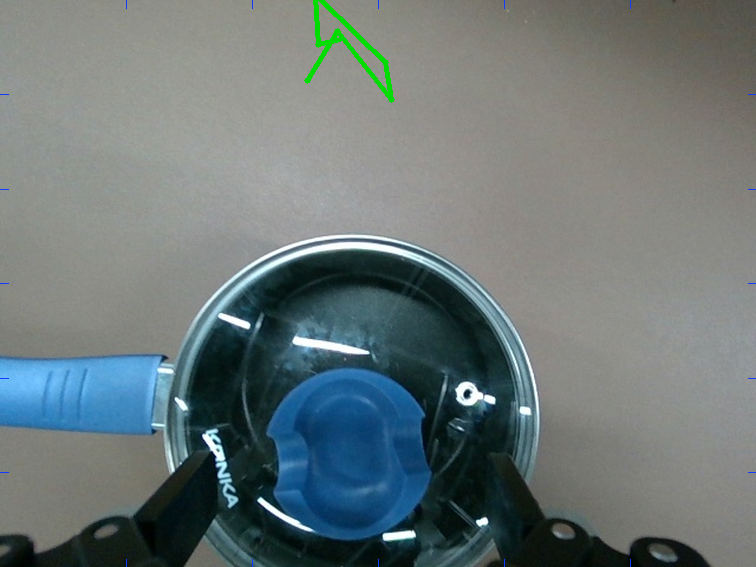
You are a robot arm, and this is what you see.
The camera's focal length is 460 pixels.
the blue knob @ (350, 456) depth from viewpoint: 16.4 cm.
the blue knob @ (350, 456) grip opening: 5.2 cm.
